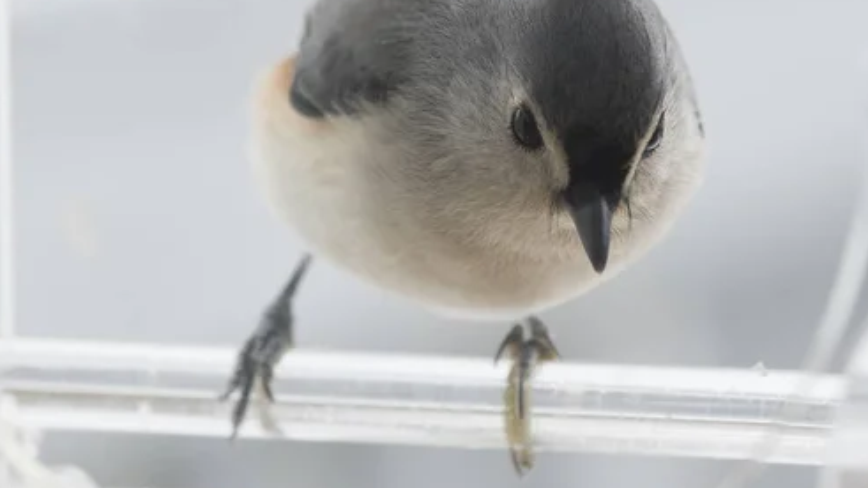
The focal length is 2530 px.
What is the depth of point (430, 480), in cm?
37.1
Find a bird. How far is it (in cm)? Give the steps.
Pixel: (472, 138)
Opposite edges: (228, 382), (663, 16)
Size in the image = sqrt((663 - 228)^2 + (382 - 16)^2) = 568 px
True size: about 8.3 cm
Depth = focal length * true size / size in the image = 2530 * 8.3 / 568 = 37.0 cm
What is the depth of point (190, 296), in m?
0.434
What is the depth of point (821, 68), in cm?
38.0
